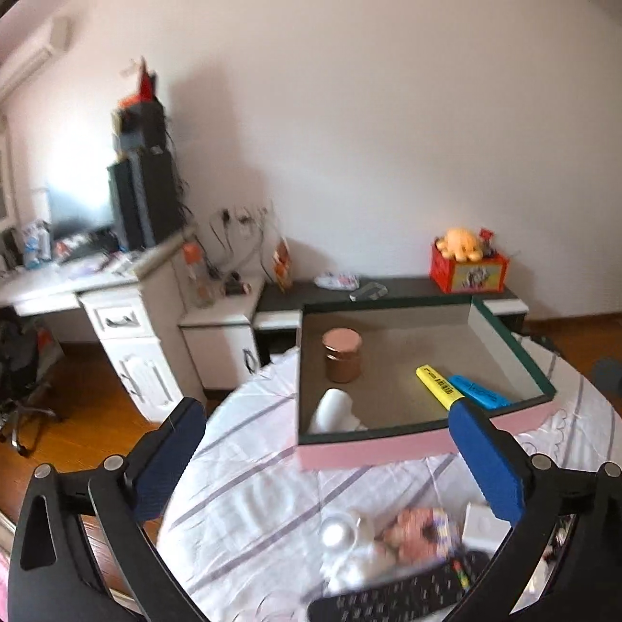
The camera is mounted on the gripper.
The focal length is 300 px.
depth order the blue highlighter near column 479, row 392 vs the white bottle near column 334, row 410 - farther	the blue highlighter
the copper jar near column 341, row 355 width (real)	41 millimetres
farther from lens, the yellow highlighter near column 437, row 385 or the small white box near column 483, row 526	the yellow highlighter
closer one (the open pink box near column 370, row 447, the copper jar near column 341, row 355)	the open pink box
